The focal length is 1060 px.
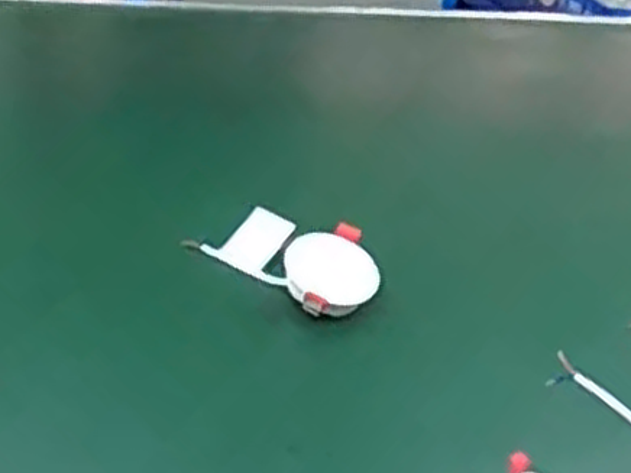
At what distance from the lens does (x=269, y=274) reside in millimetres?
845

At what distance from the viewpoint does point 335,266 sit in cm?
79.5

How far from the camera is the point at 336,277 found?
2.599ft

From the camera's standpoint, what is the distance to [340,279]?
0.793m

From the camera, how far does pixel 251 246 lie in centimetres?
85.7

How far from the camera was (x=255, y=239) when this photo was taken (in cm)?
85.7

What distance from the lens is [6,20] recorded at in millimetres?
1445

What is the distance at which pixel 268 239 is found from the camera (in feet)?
2.808
